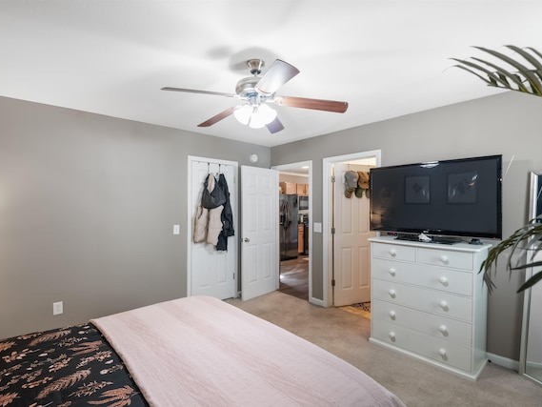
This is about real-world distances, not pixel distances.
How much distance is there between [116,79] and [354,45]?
1.76 metres

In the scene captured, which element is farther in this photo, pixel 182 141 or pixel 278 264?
pixel 278 264

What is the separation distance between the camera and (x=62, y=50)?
170 cm

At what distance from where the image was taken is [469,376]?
86.4 inches

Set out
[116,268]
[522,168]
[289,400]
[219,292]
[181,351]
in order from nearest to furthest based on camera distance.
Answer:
1. [289,400]
2. [181,351]
3. [522,168]
4. [116,268]
5. [219,292]

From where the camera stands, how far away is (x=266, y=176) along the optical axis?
423 cm

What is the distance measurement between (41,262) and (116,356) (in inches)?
71.0

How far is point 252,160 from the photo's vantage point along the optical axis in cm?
425

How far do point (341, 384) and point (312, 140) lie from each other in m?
3.19

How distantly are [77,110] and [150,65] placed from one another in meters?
1.42

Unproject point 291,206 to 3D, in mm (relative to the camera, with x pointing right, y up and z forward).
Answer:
(514, -72, 6802)

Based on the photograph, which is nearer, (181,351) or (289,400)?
(289,400)

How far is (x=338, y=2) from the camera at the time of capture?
134 centimetres

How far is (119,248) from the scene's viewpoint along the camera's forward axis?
304 cm

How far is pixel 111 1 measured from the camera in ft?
4.33

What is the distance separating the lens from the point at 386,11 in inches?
55.2

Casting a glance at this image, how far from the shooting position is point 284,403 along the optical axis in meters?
1.09

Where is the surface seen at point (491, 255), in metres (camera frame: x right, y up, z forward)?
(0.85, -0.20, 1.07)

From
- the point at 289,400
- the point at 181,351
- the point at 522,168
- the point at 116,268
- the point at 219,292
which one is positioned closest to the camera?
the point at 289,400

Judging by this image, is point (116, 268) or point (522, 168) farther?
point (116, 268)

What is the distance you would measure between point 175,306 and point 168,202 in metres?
1.67

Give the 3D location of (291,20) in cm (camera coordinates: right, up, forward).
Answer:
(11, 97, 146)

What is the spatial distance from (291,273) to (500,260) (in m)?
3.64
